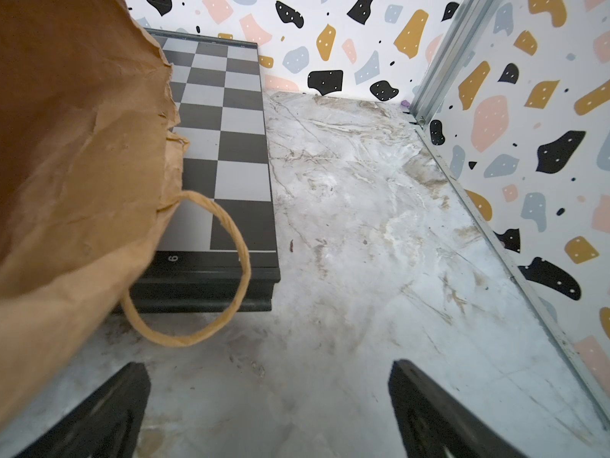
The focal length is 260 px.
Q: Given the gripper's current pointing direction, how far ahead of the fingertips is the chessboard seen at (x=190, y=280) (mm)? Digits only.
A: 50
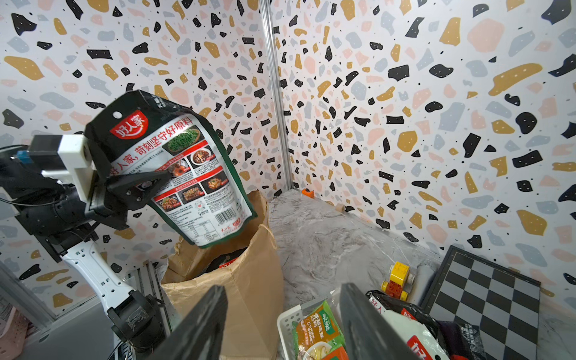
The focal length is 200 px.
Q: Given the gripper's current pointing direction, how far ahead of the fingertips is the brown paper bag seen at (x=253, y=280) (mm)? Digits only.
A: 207
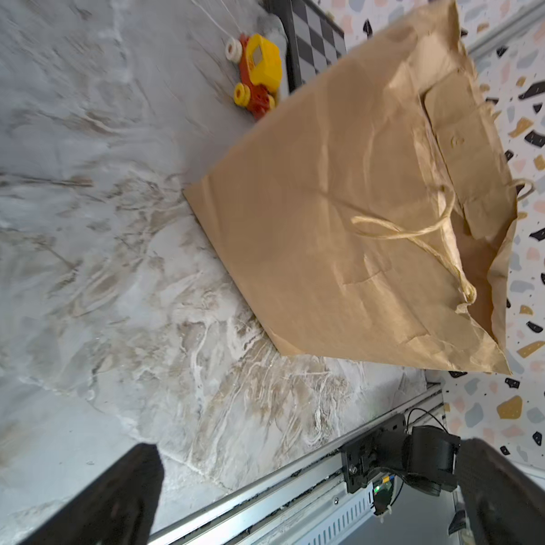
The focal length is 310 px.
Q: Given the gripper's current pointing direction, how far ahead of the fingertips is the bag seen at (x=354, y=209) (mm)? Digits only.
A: 168
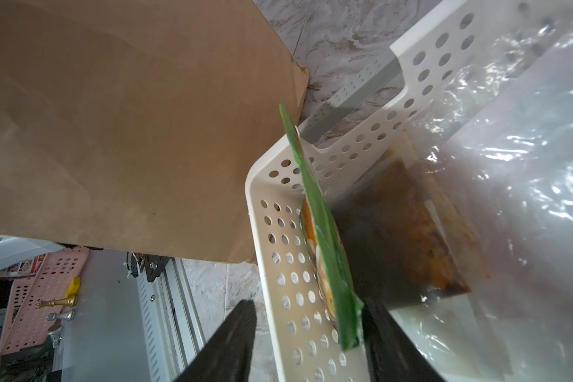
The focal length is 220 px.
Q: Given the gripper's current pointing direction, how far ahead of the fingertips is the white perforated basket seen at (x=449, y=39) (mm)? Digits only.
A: 98
